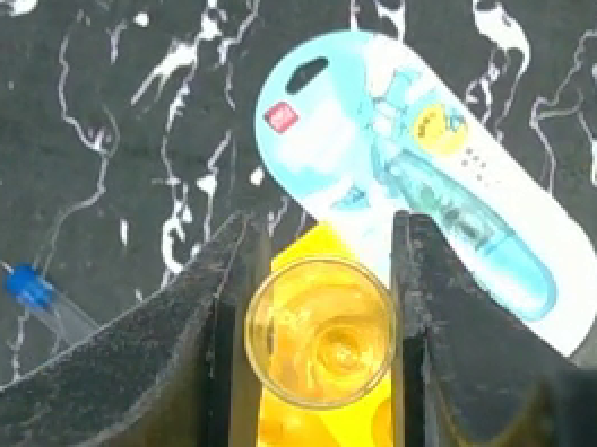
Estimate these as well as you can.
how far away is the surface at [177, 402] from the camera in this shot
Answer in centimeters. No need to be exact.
8 centimeters.

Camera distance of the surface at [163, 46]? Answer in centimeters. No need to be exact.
43 centimeters.

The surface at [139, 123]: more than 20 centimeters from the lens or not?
Yes.

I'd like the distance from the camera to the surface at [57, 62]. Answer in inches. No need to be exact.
17 inches.

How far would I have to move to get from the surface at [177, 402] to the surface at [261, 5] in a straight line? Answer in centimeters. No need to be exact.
37 centimeters.

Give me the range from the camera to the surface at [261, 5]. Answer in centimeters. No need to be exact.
43 centimeters.

